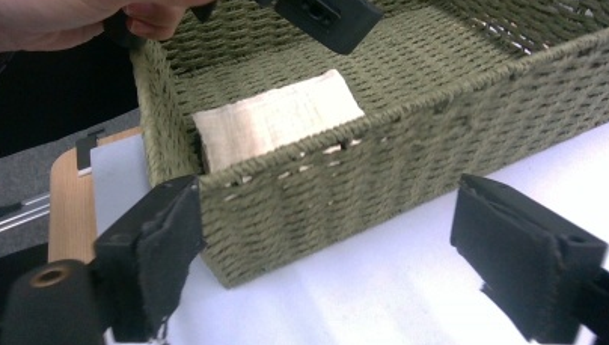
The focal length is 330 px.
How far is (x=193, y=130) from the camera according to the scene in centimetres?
31.4

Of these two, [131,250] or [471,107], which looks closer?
[131,250]

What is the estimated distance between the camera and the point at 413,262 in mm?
231

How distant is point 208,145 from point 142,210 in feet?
0.682

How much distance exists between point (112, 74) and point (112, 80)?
0.021 meters

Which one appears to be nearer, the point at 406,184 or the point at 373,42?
the point at 406,184

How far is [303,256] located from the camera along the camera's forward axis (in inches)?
9.27

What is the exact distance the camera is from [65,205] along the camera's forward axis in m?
0.299

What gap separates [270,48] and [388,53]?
13.8cm

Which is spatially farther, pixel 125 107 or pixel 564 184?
pixel 125 107

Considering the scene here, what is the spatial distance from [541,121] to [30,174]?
1.477 m

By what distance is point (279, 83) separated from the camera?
35.1 centimetres

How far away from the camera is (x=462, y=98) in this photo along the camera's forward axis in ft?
0.541

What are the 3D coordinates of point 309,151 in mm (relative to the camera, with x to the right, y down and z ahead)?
(2, -9, 144)

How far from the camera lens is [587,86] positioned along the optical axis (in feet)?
0.727

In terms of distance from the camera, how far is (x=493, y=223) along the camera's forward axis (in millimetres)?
79

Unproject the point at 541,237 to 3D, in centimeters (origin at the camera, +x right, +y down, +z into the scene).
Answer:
(4.8, 1.3, 6.6)

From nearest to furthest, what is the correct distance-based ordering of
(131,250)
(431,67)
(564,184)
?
(131,250) → (564,184) → (431,67)

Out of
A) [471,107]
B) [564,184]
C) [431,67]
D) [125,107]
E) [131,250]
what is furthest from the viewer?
[125,107]

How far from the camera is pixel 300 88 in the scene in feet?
1.019

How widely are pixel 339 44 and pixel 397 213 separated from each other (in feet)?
0.475

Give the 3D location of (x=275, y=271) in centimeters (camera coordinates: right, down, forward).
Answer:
(-2.1, 7.0, 23.1)

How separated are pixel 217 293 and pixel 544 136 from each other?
27.2 cm
